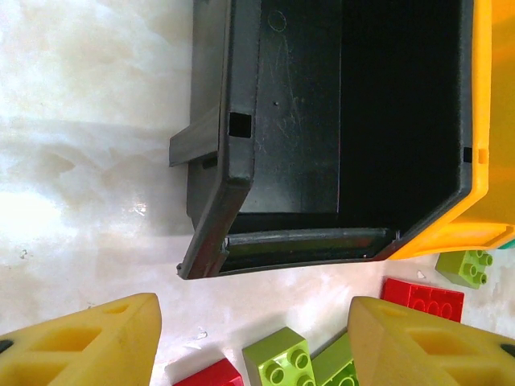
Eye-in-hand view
Query: hmm, the black plastic bin at (326, 142)... left of my hand or right?
Result: Right
Query: how about the black plastic bin at (326, 142), up or down from the gripper's centerline in the gripper cam?
Result: Up
Query: Must the jaws be moved left so they line up with the orange bin at (479, 223)? Yes or no?
Result: No
Query: how much further forward from the gripper tips to the red lego at (438, 301)
Answer in cm.
Result: 10.2 cm
Query: side-to-side offset of the red lego at (438, 301) from fingertips
Answer in cm.
Result: 13.4 cm to the right
